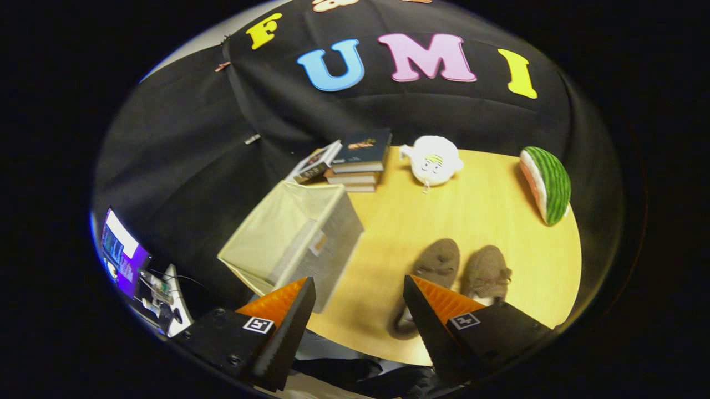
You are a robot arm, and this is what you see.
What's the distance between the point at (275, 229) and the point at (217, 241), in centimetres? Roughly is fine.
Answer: 77 centimeters
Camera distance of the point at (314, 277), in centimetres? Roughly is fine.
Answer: 28 centimeters
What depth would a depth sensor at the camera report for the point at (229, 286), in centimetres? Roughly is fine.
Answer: 85 centimeters
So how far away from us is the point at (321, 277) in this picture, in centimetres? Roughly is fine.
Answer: 31 centimeters
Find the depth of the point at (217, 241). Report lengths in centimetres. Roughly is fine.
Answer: 83 centimeters
